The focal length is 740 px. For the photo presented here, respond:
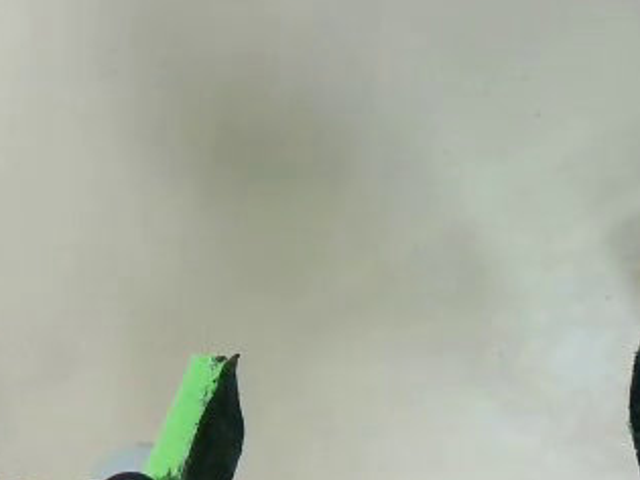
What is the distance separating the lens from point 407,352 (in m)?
0.294

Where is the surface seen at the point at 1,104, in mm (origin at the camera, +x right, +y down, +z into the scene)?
(-142, -55, 300)

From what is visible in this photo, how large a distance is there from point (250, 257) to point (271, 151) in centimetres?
4.3

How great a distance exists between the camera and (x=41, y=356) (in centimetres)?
30.5

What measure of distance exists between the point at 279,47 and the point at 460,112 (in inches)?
3.07

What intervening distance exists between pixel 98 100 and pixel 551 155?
0.190m

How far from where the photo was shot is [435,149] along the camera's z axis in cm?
28.8

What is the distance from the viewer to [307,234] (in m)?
0.294

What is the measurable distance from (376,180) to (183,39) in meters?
0.099

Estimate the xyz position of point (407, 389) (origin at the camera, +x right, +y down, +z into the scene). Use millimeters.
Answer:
(34, 61, 295)

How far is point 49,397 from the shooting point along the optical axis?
0.306m

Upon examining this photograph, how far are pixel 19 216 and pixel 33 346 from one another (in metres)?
0.056

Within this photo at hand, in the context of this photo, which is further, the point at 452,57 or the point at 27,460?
the point at 27,460

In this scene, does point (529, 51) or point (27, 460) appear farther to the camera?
point (27, 460)

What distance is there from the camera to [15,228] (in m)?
0.303

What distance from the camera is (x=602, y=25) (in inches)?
11.06

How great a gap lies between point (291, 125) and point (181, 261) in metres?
0.071

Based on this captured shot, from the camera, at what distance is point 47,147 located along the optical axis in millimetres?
300

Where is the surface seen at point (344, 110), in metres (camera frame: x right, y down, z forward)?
(0.009, -0.051, 0.290)

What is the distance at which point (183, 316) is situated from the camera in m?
0.299
